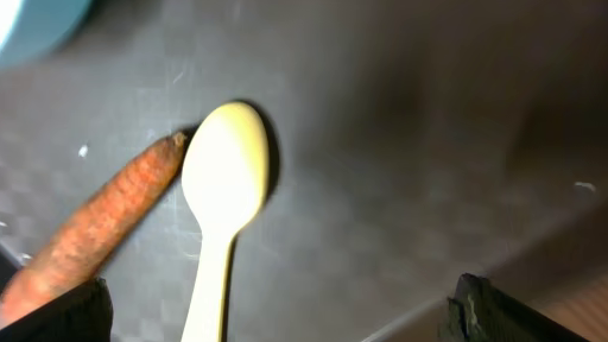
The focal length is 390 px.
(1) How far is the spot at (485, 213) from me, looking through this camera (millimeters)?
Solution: Maybe 145mm.
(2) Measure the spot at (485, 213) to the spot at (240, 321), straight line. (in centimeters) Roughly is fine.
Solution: That's roughly 11cm.
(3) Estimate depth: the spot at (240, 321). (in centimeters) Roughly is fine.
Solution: Maybe 17cm.
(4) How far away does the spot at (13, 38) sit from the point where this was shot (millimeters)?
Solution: Estimated at 100mm.
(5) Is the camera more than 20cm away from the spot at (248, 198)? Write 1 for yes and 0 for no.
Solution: 0
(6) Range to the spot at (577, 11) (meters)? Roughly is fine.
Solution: About 0.12m.
